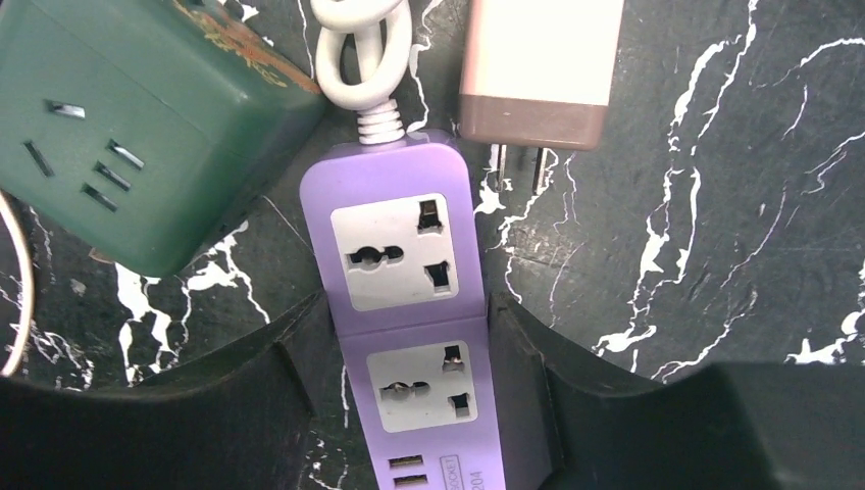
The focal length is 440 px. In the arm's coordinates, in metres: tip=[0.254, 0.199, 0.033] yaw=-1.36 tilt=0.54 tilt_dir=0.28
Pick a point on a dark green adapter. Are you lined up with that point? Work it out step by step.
Dark green adapter: pixel (160, 112)
Where the gripper would land: (409, 301)
Gap right in the picture ~ -0.049 m
Gap up in the picture ~ 0.062 m
Picture right, in the arm's axes = (cos(yaw), sin(yaw)) = (cos(-1.36), sin(-1.36)) = (0.209, -0.978)
Picture up, in the arm's axes = (-sin(yaw), cos(yaw)) = (0.978, 0.209)
Move = gap right * picture right + gap up * picture up = -0.049 * (0.209, -0.978) + 0.062 * (0.978, 0.209) = (0.050, 0.061) m
Target = tip + move = (0.254, 0.199) + (0.050, 0.061) = (0.304, 0.260) m
Distance to move = sqrt(0.050**2 + 0.061**2) = 0.079 m
Lined up (within 0.02 m)? 0.079 >= 0.02, so no
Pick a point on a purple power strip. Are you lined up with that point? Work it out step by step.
Purple power strip: pixel (443, 456)
Where the gripper would land: (409, 301)
Gap right in the picture ~ 0.011 m
Gap up in the picture ~ -0.053 m
Picture right, in the arm's axes = (cos(yaw), sin(yaw)) = (cos(-1.36), sin(-1.36)) = (0.209, -0.978)
Picture up, in the arm's axes = (-sin(yaw), cos(yaw)) = (0.978, 0.209)
Move = gap right * picture right + gap up * picture up = 0.011 * (0.209, -0.978) + (-0.053) * (0.978, 0.209) = (-0.050, -0.022) m
Target = tip + move = (0.254, 0.199) + (-0.050, -0.022) = (0.204, 0.177) m
Distance to move = sqrt((-0.050)**2 + (-0.022)**2) = 0.055 m
Lined up (within 0.02 m)? 0.055 >= 0.02, so no
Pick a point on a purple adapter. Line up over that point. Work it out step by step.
Purple adapter: pixel (386, 193)
Where the gripper would land: (409, 301)
Gap right in the picture ~ -0.005 m
Gap up in the picture ~ 0.041 m
Picture right, in the arm's axes = (cos(yaw), sin(yaw)) = (cos(-1.36), sin(-1.36)) = (0.209, -0.978)
Picture up, in the arm's axes = (-sin(yaw), cos(yaw)) = (0.978, 0.209)
Move = gap right * picture right + gap up * picture up = -0.005 * (0.209, -0.978) + 0.041 * (0.978, 0.209) = (0.039, 0.013) m
Target = tip + move = (0.254, 0.199) + (0.039, 0.013) = (0.293, 0.212) m
Distance to move = sqrt(0.039**2 + 0.013**2) = 0.041 m
Lined up before moving (within 0.02 m)? 0.041 >= 0.02, so no
